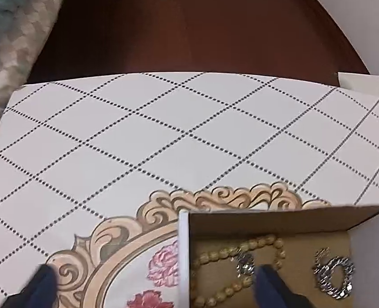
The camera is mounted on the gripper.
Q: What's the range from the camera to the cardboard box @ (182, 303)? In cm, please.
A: Approximately 14.1cm.
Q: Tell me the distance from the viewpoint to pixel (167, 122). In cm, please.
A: Approximately 28.8cm.
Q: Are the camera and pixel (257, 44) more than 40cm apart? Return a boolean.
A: True
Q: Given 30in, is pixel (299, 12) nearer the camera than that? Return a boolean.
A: False
